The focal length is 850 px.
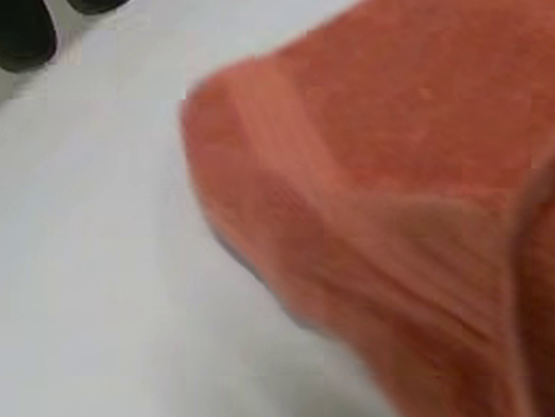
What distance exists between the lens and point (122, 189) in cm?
45.6

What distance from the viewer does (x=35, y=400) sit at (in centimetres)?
35.9

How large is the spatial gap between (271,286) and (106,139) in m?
0.233

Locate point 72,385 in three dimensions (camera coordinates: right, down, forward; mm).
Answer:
(-84, 73, 352)

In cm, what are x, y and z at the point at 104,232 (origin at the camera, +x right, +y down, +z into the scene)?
(-8.6, 1.2, 43.2)

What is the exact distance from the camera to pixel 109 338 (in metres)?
0.361

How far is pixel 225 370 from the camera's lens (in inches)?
12.06

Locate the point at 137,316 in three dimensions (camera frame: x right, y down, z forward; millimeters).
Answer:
(-59, 45, 361)

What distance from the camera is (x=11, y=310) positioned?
1.412 feet

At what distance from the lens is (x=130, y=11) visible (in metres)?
0.694

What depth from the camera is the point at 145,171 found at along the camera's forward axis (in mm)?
455

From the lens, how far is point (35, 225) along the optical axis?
48.9 centimetres

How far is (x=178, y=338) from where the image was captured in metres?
0.334
